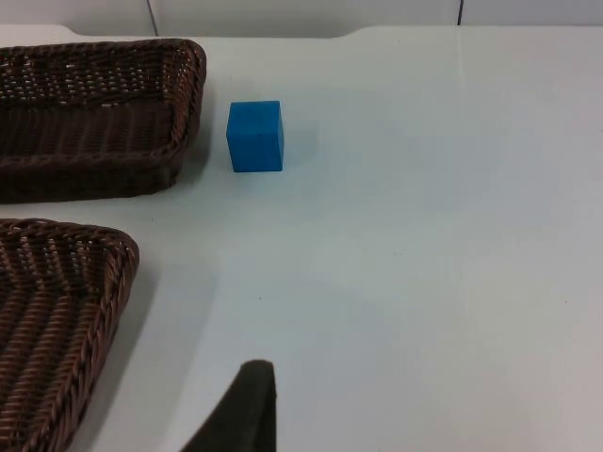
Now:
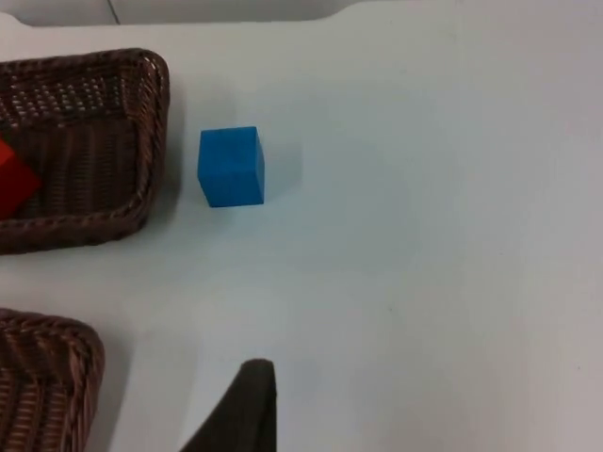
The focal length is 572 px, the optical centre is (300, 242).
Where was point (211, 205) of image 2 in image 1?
[235, 170]
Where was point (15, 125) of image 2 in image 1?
[64, 103]
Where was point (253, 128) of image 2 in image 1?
[277, 102]
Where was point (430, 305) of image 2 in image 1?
[431, 250]
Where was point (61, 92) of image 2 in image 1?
[110, 74]
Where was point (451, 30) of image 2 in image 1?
[451, 50]
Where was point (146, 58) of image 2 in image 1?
[187, 46]
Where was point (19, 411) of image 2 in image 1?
[51, 317]
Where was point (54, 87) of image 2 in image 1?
[104, 68]
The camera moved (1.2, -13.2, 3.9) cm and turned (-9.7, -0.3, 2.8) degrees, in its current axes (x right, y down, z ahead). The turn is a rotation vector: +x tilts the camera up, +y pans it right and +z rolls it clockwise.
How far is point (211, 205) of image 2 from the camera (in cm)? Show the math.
Match in image 1: (235, 170)
Lens distortion: small
Without the rotation = (235, 170) rotated by (9.7, 0.3, -2.8) degrees = (230, 72)
Shift in y = 72 − 205 = -133 px
Pixels from centre = 72 − 242 = -170 px
Depth = (focal length × move down − pixels from centre × move ahead) / shift = (572 × (-13.2) − (-170) × 3.9) / (-133) = (-7550.4 − (-663)) / (-133) = -6887.4 / (-133) = 51.8 cm
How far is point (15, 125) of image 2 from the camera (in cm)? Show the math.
Match in image 1: (64, 103)
Lens distortion: small
Without the rotation = (64, 103) rotated by (9.7, 0.3, -2.8) degrees = (45, 8)
Shift in y = 8 − 125 = -117 px
Pixels from centre = 8 − 242 = -234 px
Depth = (focal length × move down − pixels from centre × move ahead) / shift = (572 × (-13.2) − (-234) × 3.9) / (-117) = (-7550.4 − (-912.6)) / (-117) = -6637.8 / (-117) = 56.7 cm
